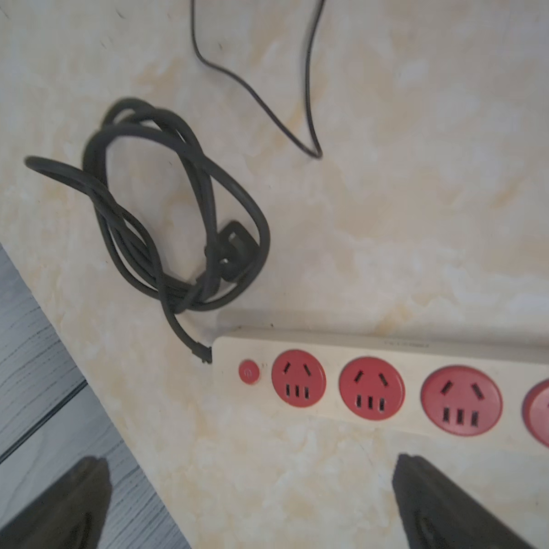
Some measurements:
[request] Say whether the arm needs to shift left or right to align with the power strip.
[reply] Right
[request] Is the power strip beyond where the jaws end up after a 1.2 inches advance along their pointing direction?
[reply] Yes
